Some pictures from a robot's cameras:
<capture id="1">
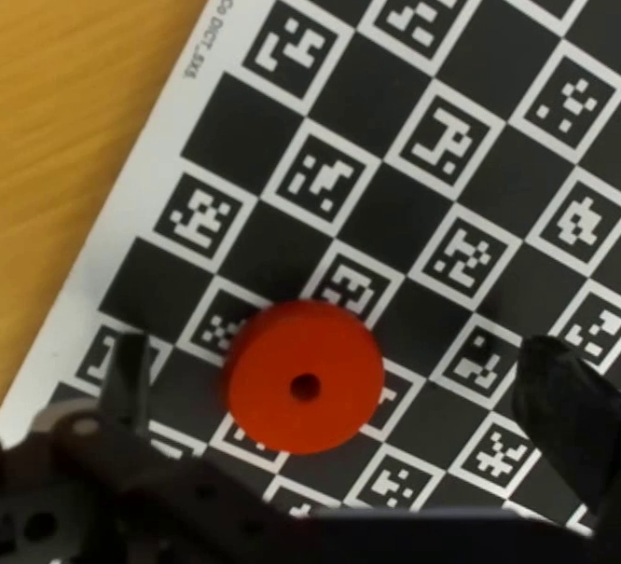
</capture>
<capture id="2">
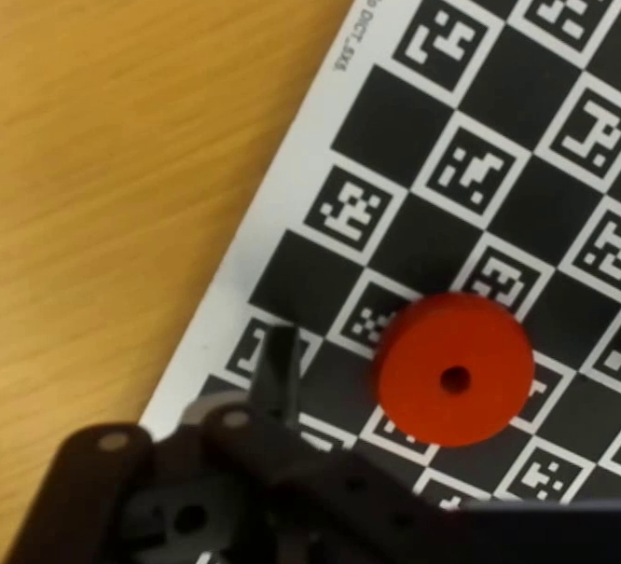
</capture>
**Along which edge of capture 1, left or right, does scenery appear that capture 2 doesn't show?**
right

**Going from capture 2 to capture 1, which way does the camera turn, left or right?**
right

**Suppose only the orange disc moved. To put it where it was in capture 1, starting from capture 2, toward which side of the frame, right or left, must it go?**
left

